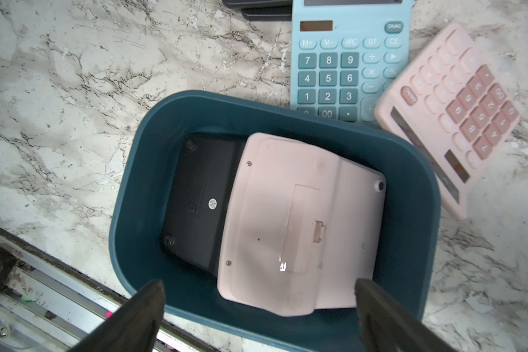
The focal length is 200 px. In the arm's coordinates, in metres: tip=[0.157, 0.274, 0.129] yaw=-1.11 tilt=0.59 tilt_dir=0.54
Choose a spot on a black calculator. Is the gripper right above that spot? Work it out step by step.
Black calculator: at (195, 193)
Where the gripper would land: (259, 264)
Gap right in the picture ≈ -0.065 m
Gap up in the picture ≈ 0.049 m
Picture right, in the arm's axes = (cos(yaw), sin(yaw)) = (cos(-1.11), sin(-1.11)) = (0.445, -0.896)
Picture up, in the arm's axes = (-sin(yaw), cos(yaw)) = (0.896, 0.445)
Move = gap right * picture right + gap up * picture up = -0.065 * (0.445, -0.896) + 0.049 * (0.896, 0.445) = (0.015, 0.080) m
New position = tip + move = (0.157, 0.274) + (0.015, 0.080) = (0.172, 0.354) m
Length of the move = sqrt(0.015^2 + 0.080^2) = 0.081 m
Lined up (within 0.02 m)? 0.081 >= 0.02, so no
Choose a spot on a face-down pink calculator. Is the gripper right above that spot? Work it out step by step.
Face-down pink calculator: at (299, 224)
Where the gripper would land: (259, 264)
Gap right in the picture ≈ 0.027 m
Gap up in the picture ≈ 0.027 m
Picture right, in the arm's axes = (cos(yaw), sin(yaw)) = (cos(-1.11), sin(-1.11)) = (0.445, -0.896)
Picture up, in the arm's axes = (-sin(yaw), cos(yaw)) = (0.896, 0.445)
Move = gap right * picture right + gap up * picture up = 0.027 * (0.445, -0.896) + 0.027 * (0.896, 0.445) = (0.036, -0.012) m
New position = tip + move = (0.157, 0.274) + (0.036, -0.012) = (0.193, 0.262) m
Length of the move = sqrt(0.036^2 + (-0.012)^2) = 0.038 m
Lined up (within 0.02 m)? 0.038 >= 0.02, so no
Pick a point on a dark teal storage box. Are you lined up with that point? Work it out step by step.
Dark teal storage box: at (134, 174)
Where the gripper would land: (259, 264)
Gap right in the picture ≈ -0.106 m
Gap up in the picture ≈ 0.061 m
Picture right, in the arm's axes = (cos(yaw), sin(yaw)) = (cos(-1.11), sin(-1.11)) = (0.445, -0.896)
Picture up, in the arm's axes = (-sin(yaw), cos(yaw)) = (0.896, 0.445)
Move = gap right * picture right + gap up * picture up = -0.106 * (0.445, -0.896) + 0.061 * (0.896, 0.445) = (0.007, 0.122) m
New position = tip + move = (0.157, 0.274) + (0.007, 0.122) = (0.164, 0.396) m
Length of the move = sqrt(0.007^2 + 0.122^2) = 0.122 m
Lined up (within 0.02 m)? 0.122 >= 0.02, so no
